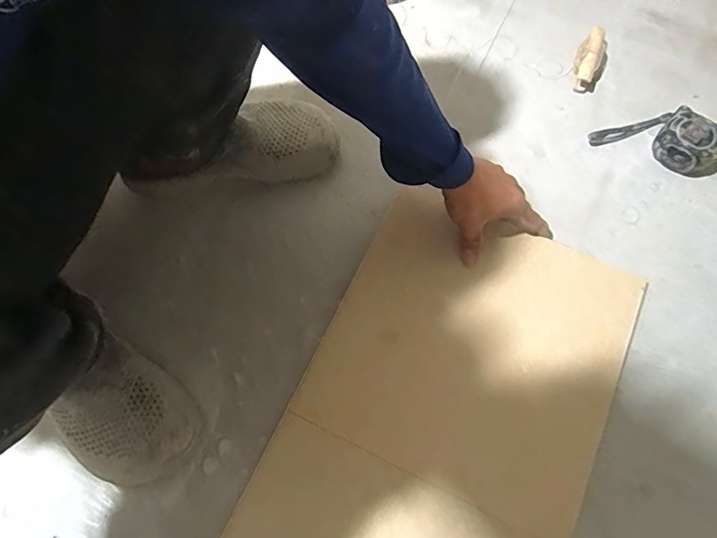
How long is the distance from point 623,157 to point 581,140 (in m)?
0.06

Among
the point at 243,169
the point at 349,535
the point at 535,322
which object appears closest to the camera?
the point at 349,535

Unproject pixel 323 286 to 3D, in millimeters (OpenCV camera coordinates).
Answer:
(-41, 21, 532)

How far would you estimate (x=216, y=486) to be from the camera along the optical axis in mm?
465

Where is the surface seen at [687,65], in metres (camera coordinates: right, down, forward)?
(0.444, -0.274, 0.602)

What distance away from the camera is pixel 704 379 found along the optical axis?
468 mm

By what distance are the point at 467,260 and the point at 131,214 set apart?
0.41 meters

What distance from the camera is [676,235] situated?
526 millimetres

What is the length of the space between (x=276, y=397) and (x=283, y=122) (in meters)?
0.33

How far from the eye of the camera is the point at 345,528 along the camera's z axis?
0.44 meters

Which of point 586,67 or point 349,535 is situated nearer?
point 349,535

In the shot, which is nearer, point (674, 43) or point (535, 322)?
point (535, 322)

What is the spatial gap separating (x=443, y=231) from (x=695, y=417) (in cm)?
32.4

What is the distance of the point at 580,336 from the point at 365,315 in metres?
0.23

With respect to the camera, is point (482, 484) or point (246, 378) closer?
point (482, 484)

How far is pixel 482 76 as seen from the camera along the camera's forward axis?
62.1 cm

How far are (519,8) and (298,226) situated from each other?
1.487 feet

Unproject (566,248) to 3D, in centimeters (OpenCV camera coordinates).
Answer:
(24.2, -2.4, 52.0)

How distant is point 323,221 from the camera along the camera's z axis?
1.843ft

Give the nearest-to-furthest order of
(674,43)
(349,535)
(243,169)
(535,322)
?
(349,535)
(535,322)
(243,169)
(674,43)

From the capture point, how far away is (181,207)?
56.1 centimetres

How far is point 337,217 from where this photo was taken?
562 millimetres

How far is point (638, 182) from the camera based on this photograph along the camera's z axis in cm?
55.6
